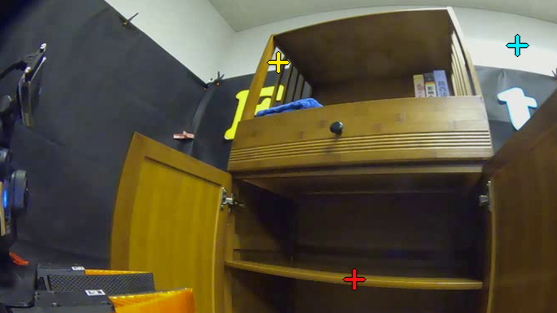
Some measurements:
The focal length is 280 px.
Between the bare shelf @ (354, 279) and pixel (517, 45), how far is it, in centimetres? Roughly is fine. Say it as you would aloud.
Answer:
one hundred ninety-one centimetres
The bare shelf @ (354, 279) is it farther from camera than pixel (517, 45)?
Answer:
no
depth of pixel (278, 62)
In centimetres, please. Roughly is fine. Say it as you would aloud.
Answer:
one hundred fifty-five centimetres
